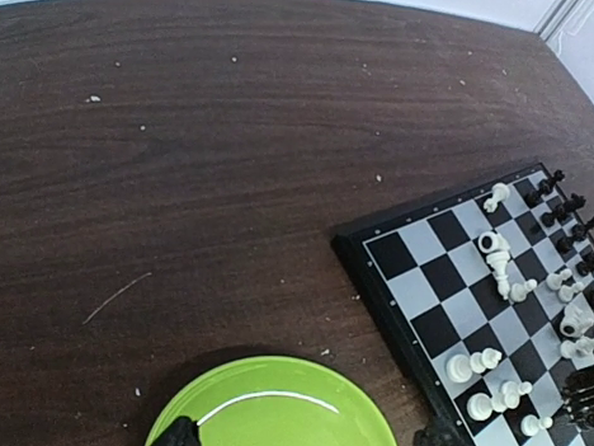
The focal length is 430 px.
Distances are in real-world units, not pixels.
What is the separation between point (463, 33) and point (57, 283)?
1.982 ft

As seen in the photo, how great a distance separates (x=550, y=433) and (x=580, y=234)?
20.9 centimetres

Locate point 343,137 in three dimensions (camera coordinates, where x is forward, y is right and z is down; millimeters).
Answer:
(373, 41, -75)

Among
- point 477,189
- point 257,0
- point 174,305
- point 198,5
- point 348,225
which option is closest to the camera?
point 174,305

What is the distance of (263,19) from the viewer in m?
0.437

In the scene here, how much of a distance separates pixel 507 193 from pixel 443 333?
0.504 ft

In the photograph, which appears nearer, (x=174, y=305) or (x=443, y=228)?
(x=174, y=305)

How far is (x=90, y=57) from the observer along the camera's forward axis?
34.5cm

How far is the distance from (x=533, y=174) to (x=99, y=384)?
0.436 m

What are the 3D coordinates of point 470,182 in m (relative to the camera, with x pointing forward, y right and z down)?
(0.391, 0.168, -0.039)

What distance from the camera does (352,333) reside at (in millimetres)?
283

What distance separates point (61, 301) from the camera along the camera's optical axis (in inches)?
9.43

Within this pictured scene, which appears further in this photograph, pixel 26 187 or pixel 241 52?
pixel 241 52

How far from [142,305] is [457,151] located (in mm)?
328

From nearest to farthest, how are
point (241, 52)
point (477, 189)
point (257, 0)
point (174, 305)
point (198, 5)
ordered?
1. point (174, 305)
2. point (477, 189)
3. point (241, 52)
4. point (198, 5)
5. point (257, 0)

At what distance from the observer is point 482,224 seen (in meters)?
0.345

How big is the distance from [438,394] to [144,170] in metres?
0.261

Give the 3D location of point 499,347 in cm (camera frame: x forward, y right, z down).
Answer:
(28.7, 15.1, 9.4)

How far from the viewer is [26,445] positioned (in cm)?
19.1

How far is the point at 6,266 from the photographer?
23.8 centimetres

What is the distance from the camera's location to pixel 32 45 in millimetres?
336

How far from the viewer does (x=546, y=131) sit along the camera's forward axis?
0.490 m

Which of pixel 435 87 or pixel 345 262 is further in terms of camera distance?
pixel 435 87
